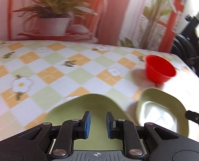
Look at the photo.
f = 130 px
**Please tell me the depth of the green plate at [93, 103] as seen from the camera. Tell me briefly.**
23.9 centimeters or so.

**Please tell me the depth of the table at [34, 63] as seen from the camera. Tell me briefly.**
34.3 centimeters or so.

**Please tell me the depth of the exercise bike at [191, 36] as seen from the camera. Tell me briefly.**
68.4 centimeters or so.

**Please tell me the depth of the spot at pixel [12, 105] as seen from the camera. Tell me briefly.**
23.2 centimeters or so.

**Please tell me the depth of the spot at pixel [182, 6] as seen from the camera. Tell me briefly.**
57.8 centimeters or so.

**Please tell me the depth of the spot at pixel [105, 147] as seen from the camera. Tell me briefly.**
21.0 centimeters or so.

